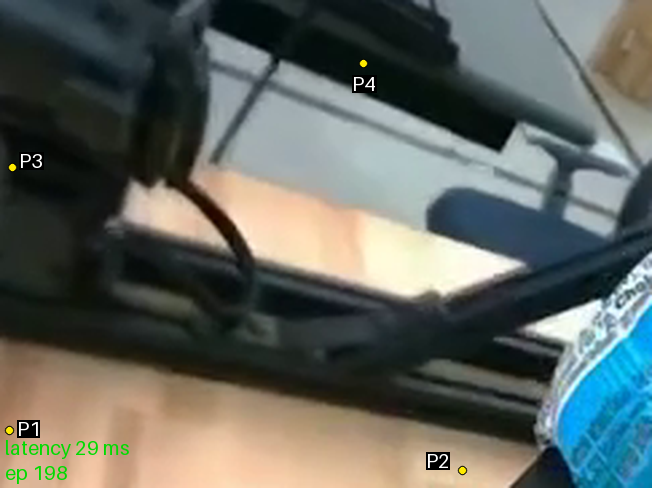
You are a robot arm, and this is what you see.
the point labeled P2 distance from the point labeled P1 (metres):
0.191
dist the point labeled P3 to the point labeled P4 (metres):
0.357
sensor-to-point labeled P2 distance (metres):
0.409
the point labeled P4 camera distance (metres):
0.661
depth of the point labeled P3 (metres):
0.350
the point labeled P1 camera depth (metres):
0.345
